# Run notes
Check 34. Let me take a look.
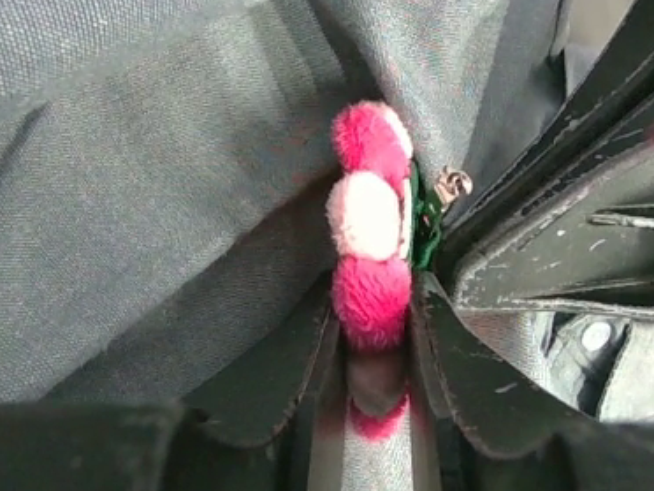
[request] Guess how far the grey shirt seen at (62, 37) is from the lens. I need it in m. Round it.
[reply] 0.08 metres
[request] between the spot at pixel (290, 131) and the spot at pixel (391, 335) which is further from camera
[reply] the spot at pixel (290, 131)
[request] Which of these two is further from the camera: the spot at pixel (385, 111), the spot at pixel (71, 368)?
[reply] the spot at pixel (385, 111)
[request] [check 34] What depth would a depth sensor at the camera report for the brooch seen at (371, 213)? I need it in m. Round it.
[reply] 0.12 metres
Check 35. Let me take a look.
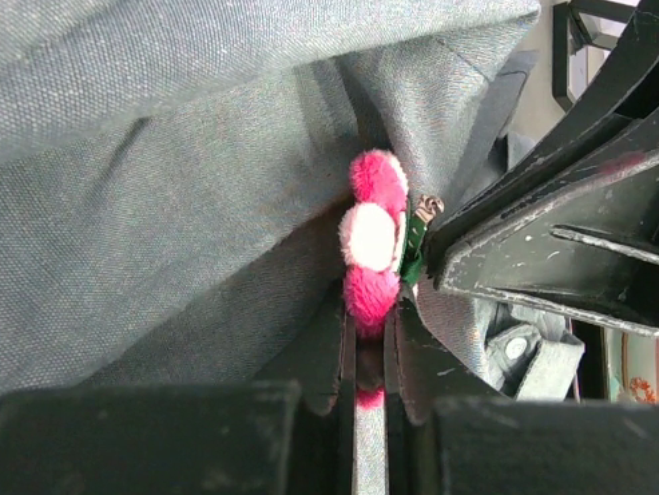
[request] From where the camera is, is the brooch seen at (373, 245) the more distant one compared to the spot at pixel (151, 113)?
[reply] yes
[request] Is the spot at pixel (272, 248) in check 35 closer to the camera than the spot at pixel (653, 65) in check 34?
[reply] yes
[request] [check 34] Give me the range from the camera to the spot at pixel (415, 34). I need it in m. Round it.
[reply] 0.13 metres
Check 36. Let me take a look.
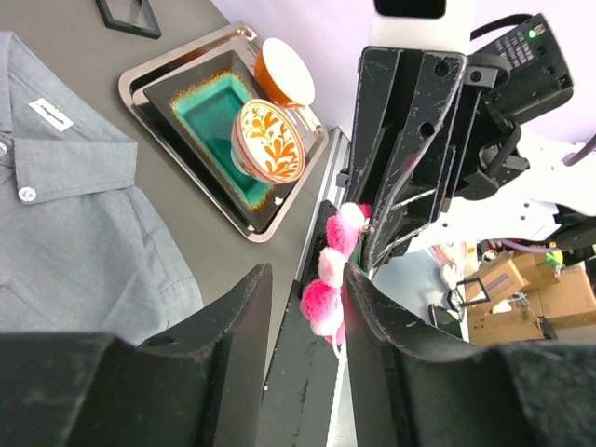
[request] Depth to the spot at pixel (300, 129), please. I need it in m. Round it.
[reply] 0.65 metres
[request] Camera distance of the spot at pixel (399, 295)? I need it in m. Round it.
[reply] 0.72 metres
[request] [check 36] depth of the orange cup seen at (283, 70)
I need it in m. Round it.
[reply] 0.58 metres
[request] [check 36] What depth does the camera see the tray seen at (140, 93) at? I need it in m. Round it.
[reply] 0.41 metres
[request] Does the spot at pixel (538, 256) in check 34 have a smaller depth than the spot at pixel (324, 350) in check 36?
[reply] yes
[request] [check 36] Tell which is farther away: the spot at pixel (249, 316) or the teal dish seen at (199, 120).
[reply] the teal dish seen at (199, 120)
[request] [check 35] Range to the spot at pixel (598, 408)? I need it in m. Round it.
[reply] 0.03 metres
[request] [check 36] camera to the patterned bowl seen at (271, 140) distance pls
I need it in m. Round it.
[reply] 0.52 metres
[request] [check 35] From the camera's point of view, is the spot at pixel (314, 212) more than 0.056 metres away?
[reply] yes
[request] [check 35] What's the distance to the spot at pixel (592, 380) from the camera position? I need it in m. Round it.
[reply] 0.36 metres
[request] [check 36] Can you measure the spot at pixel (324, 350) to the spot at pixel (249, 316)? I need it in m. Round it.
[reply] 0.44 metres
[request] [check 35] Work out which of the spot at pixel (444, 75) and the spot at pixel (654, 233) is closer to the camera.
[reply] the spot at pixel (444, 75)
